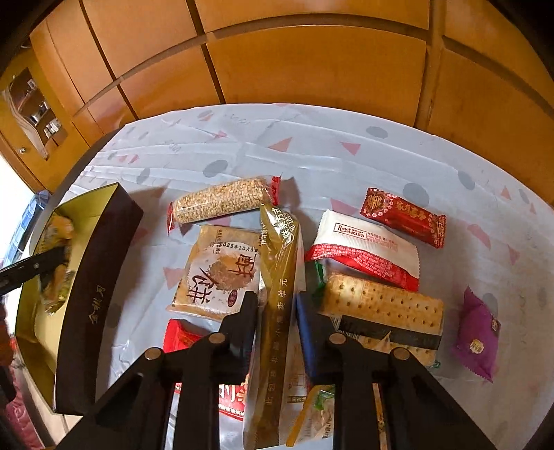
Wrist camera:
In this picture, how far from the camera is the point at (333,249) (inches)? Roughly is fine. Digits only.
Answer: 6
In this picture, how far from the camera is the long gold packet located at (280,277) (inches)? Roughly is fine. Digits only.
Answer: 5
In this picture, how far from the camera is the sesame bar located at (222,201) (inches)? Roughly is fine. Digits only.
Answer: 7
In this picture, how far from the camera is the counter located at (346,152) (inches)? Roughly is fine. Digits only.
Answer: 9
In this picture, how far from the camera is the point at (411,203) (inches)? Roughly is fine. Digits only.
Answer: 6
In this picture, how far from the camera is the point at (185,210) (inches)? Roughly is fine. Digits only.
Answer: 7
